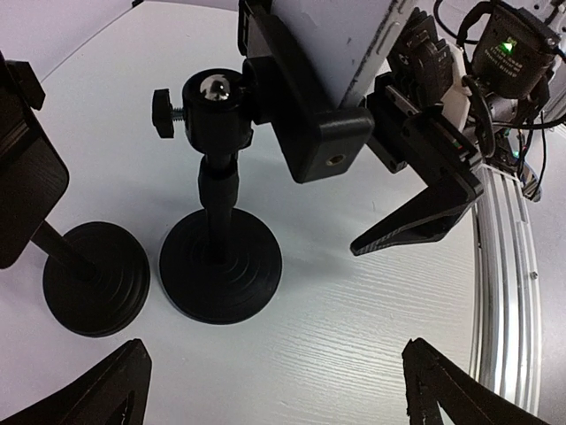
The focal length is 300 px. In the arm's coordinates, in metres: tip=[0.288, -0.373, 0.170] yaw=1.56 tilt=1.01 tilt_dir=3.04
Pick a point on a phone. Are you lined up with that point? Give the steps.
Phone: pixel (339, 46)
Going straight down, the gripper lands at: (248, 371)
Gap right in the picture ≈ 0.016 m
Gap up in the picture ≈ 0.094 m
Picture right, in the arm's axes = (cos(yaw), sin(yaw)) = (cos(1.56), sin(1.56)) = (0.011, 1.000)
Picture up, in the arm's axes = (-sin(yaw), cos(yaw)) = (-1.000, 0.011)
Move = gap right × picture right + gap up × picture up = 0.016 × (0.011, 1.000) + 0.094 × (-1.000, 0.011) = (-0.094, 0.017) m
Goal = tip + move = (0.288, -0.373) + (-0.094, 0.017) = (0.194, -0.356) m
Distance to move = √((-0.094)² + 0.017²) = 0.096 m
Lined up (within 0.02 m)? 0.096 ≥ 0.02, so no
